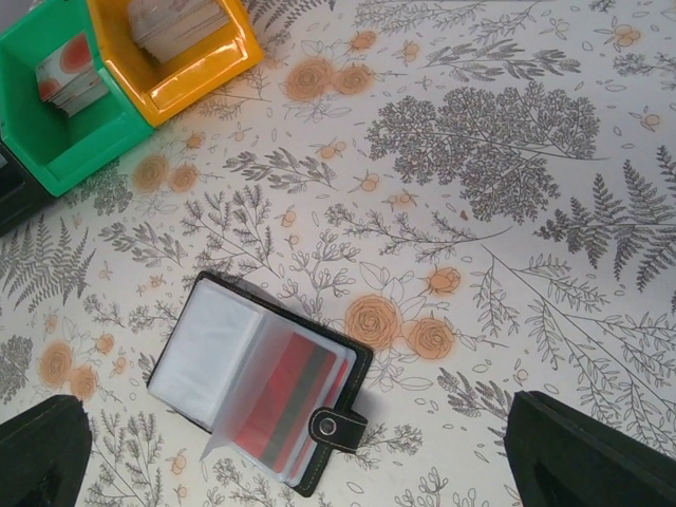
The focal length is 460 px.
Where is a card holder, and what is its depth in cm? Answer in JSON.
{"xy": [258, 374], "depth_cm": 31.7}
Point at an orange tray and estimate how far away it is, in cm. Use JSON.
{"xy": [164, 87], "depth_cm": 39.6}
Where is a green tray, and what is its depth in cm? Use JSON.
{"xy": [37, 124], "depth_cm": 45.1}
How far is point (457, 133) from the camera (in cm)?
32.8
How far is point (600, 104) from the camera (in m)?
0.30
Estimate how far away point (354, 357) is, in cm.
30.3
